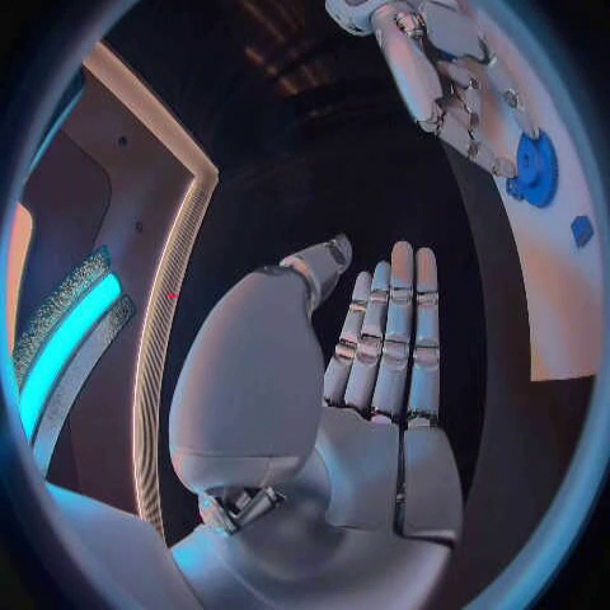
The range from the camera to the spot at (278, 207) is 92.1 centimeters.
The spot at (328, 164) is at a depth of 85.9 centimeters.
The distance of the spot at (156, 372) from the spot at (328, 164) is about 171.6 centimeters.
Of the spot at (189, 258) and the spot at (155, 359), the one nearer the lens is the spot at (155, 359).
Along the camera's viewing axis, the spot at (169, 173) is 101.7 centimeters out.
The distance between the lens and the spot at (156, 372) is 102.1 centimeters.
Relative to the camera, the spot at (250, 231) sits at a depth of 97.2 centimeters.
